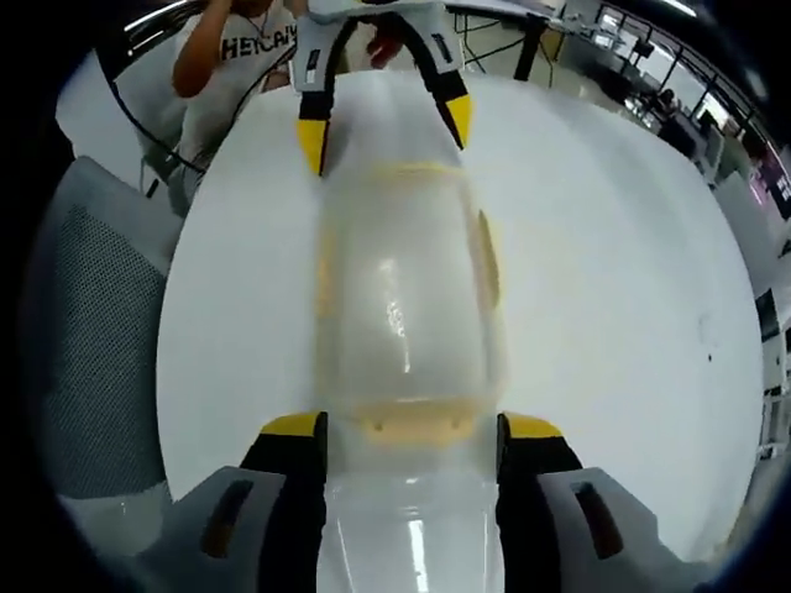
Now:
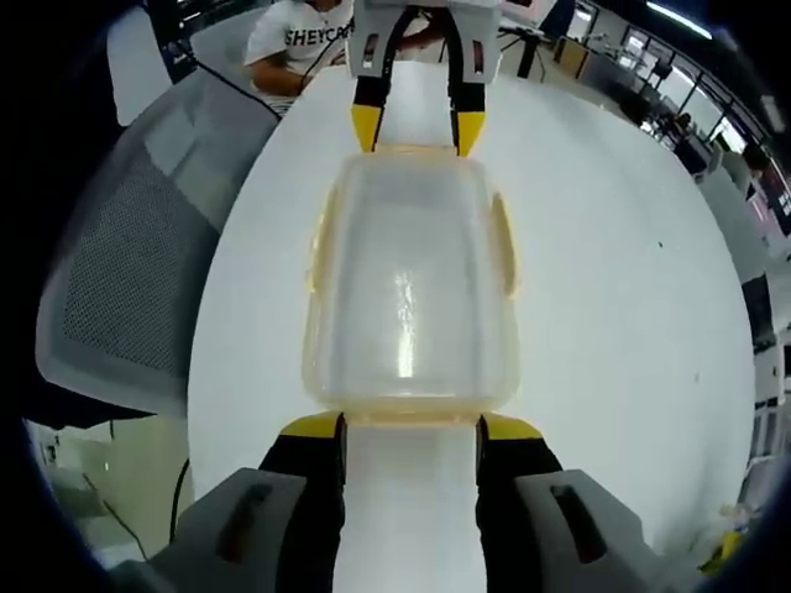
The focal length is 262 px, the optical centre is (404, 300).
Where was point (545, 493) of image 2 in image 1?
on the gripper
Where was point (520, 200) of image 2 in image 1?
[575, 409]
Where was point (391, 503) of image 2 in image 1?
out of view
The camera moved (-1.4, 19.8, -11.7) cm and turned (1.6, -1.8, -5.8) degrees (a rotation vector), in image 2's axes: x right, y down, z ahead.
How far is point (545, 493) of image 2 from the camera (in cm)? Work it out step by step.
Same point in image 1: it moves with the camera, so can't triangulate
Depth ≈ 4.7 cm
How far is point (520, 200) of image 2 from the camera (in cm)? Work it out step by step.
Same point in image 1: (575, 409)
Lens distortion: too large to triangulate
Depth ≈ 25.0 cm
